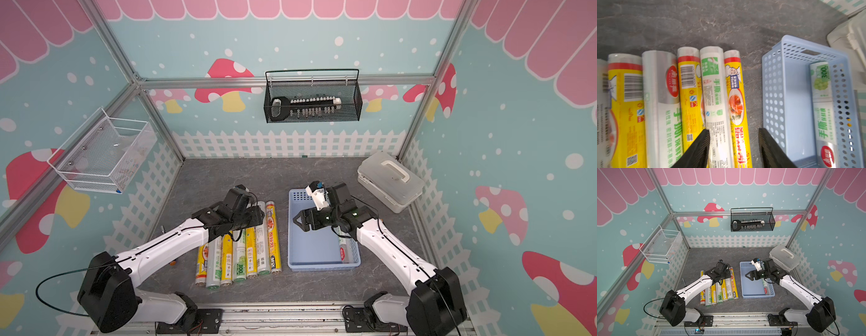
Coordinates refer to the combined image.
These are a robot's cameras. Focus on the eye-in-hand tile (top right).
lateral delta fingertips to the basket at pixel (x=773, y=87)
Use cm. 9.4cm to the right or so.
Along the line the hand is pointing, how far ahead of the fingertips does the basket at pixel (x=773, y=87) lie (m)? 0.125m in the pointing direction.
